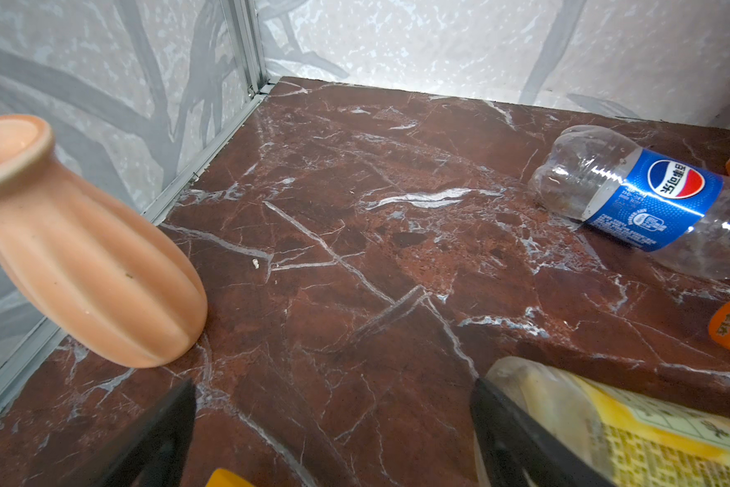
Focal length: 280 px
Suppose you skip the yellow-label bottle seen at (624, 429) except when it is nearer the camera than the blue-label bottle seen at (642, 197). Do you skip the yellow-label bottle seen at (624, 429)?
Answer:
no
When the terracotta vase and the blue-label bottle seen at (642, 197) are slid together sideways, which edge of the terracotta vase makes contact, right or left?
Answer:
right
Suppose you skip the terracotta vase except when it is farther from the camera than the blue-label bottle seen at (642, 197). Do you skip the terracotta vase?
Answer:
yes
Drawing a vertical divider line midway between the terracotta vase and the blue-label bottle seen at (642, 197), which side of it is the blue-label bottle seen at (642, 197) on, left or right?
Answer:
right
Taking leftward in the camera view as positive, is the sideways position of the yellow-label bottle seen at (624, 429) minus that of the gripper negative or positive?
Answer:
negative
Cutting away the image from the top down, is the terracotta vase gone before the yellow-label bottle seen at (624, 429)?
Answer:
yes
